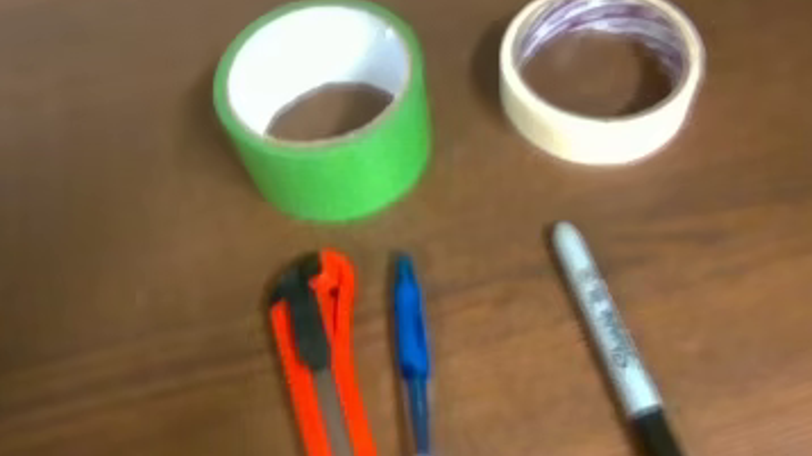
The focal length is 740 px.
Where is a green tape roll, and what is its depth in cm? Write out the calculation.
Pixel: (327, 41)
Endpoints: (307, 0), (337, 218)
Span in pixels = sqrt((337 - 307)^2 + (218 - 0)^2) = 220 px
Physical span: about 10.0 cm
Depth = focal length * physical span / span in pixels = 740 * 10.0 / 220 = 33.6 cm
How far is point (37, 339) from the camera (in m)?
0.320
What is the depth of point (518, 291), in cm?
31.0
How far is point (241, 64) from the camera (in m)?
0.328
